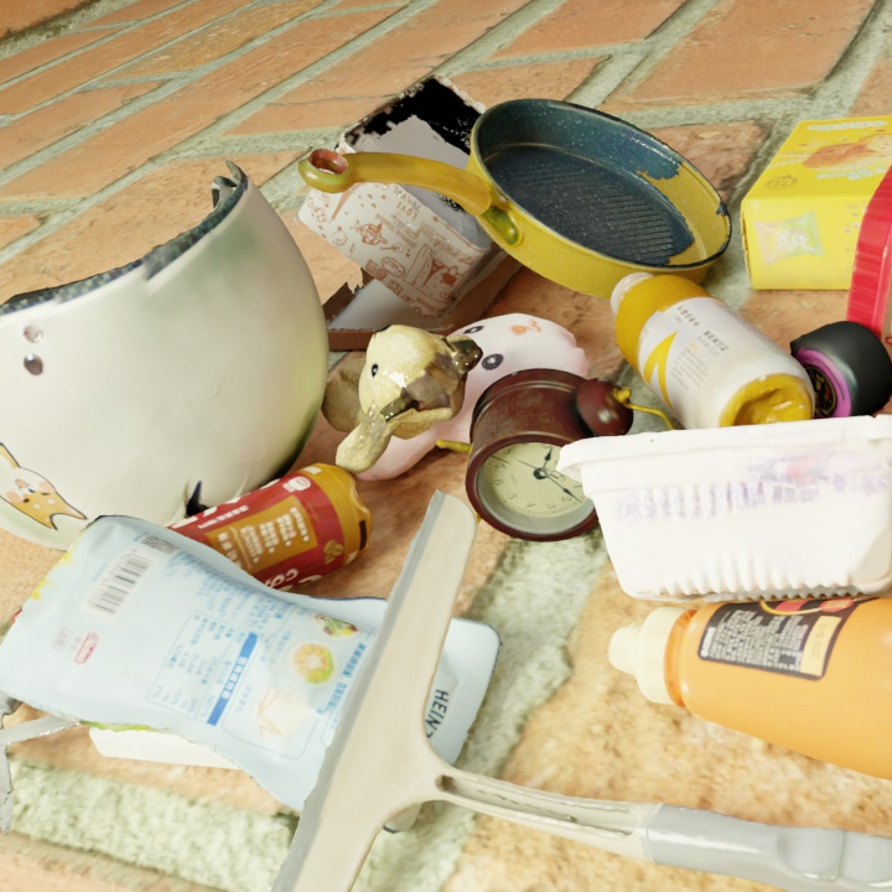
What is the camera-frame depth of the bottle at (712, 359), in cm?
66.7
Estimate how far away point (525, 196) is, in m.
0.71
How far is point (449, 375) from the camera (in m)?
0.68
